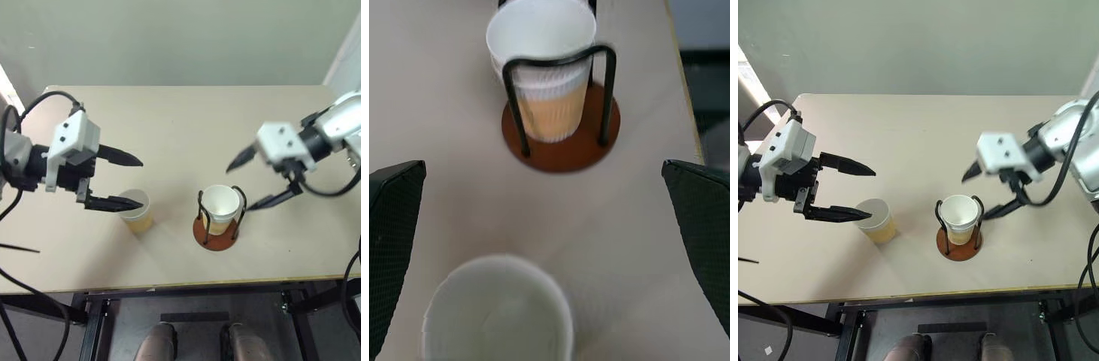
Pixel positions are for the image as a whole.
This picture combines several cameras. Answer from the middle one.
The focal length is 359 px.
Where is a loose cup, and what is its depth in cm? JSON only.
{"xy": [496, 312], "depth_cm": 25.1}
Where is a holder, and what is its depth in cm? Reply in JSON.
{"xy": [560, 145], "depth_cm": 30.0}
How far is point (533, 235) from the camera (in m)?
0.276
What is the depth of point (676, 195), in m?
0.097
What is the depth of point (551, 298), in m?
0.181
